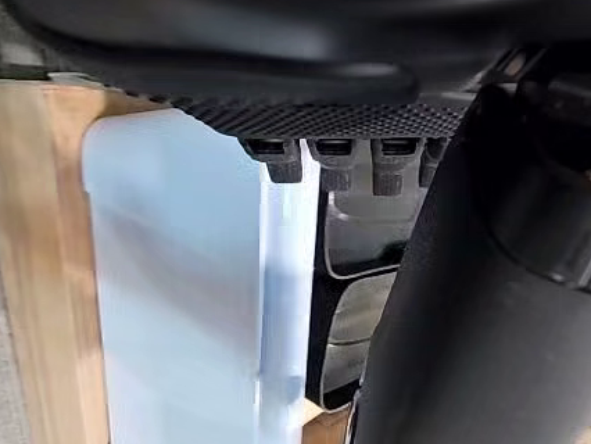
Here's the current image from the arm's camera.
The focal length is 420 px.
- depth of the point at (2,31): 0.541 m
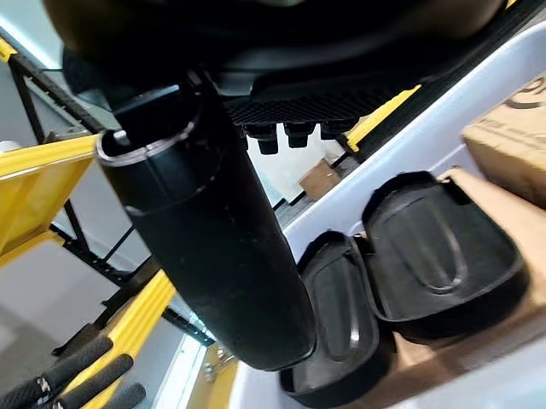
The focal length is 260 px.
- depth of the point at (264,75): 0.061 m
